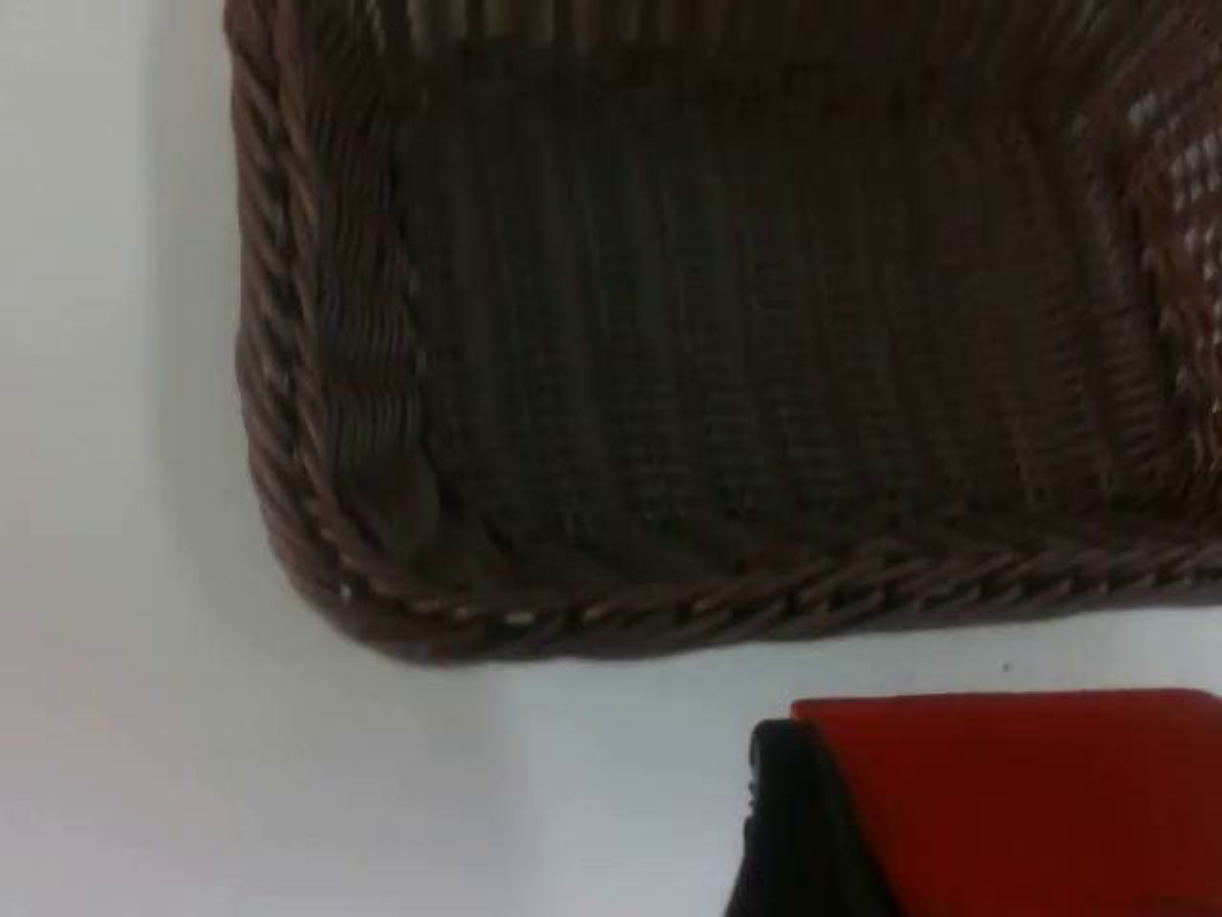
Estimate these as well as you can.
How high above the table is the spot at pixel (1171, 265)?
Its height is 21 millimetres.
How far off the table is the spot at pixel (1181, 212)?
Its height is 26 millimetres.
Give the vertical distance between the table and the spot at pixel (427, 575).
Its height is 60 millimetres.
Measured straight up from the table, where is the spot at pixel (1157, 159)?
Its height is 25 millimetres.
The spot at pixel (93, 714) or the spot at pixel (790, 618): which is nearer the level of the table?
It's the spot at pixel (93, 714).
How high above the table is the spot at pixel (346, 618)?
It's 61 millimetres up.
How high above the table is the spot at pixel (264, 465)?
It's 63 millimetres up.
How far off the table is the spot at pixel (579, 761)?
Its height is 0 millimetres.
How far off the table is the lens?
The camera is at 290 millimetres.
